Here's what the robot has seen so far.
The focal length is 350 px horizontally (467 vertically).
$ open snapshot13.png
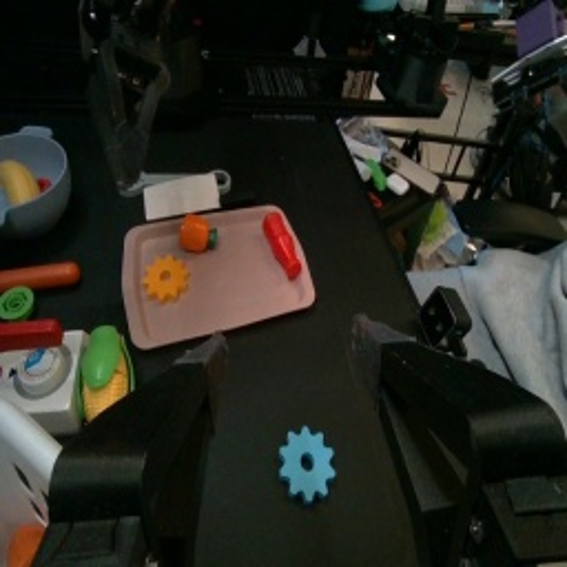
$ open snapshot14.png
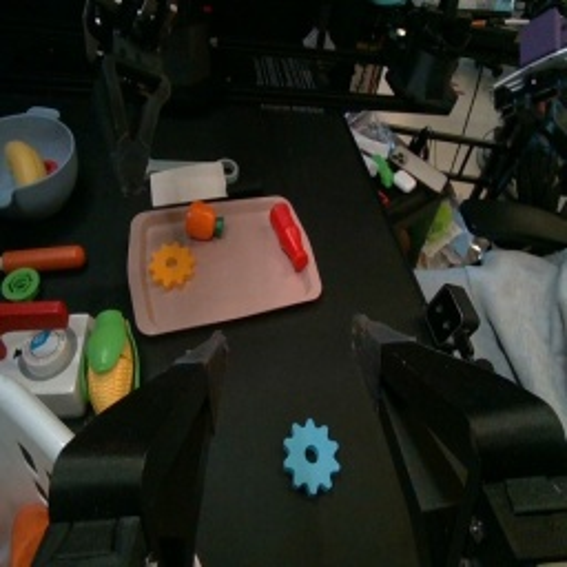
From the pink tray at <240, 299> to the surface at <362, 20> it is 75.7 centimetres.
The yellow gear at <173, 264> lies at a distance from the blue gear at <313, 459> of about 24.3 centimetres.
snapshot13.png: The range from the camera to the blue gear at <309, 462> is 33.4 centimetres.
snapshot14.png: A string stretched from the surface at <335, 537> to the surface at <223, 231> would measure 30.9 centimetres.
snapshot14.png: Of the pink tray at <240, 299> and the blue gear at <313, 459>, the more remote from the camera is the pink tray.
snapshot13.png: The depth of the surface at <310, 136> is 66.3 centimetres.
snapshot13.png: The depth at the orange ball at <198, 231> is 45.2 centimetres.
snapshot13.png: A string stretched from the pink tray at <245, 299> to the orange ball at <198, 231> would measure 9.3 centimetres.
